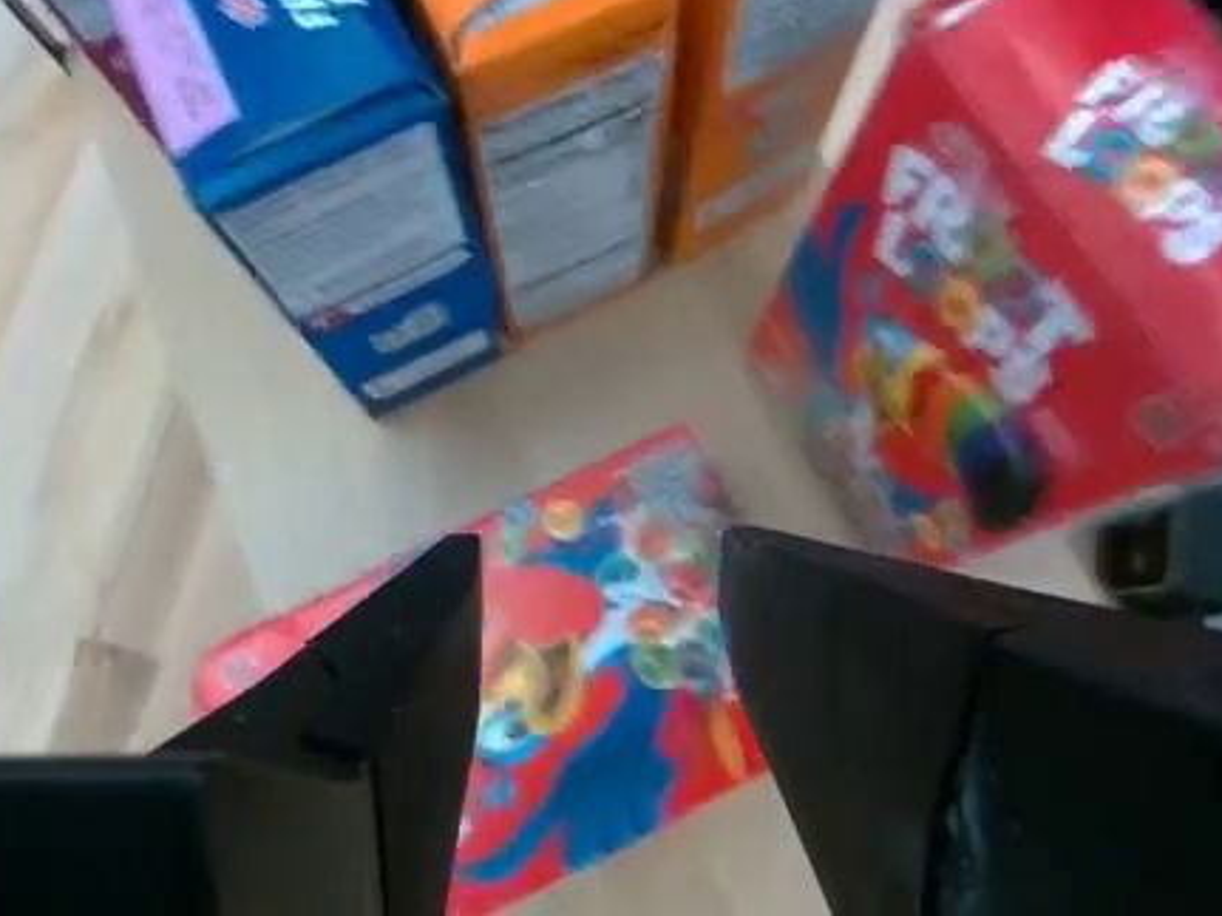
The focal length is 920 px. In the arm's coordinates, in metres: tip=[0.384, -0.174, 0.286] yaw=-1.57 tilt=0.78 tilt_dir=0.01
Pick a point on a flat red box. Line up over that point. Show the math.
Flat red box: pixel (548, 648)
Going straight down, the gripper lands at: (565, 696)
Error right in the picture: about -0.004 m
Error up in the picture: about 0.010 m
Picture right, in the arm's axes = (cos(yaw), sin(yaw)) = (cos(-1.57), sin(-1.57)) = (0.001, -1.000)
Picture up, in the arm's axes = (-sin(yaw), cos(yaw)) = (1.000, 0.001)
Move = error right * picture right + error up * picture up = -0.004 * (0.001, -1.000) + 0.010 * (1.000, 0.001) = (0.010, 0.004) m
New position = tip + move = (0.384, -0.174) + (0.010, 0.004) = (0.394, -0.170) m
Distance to move = sqrt(0.010^2 + 0.004^2) = 0.011 m
Already lined up (within 0.02 m)? 0.011 < 0.02, so yes
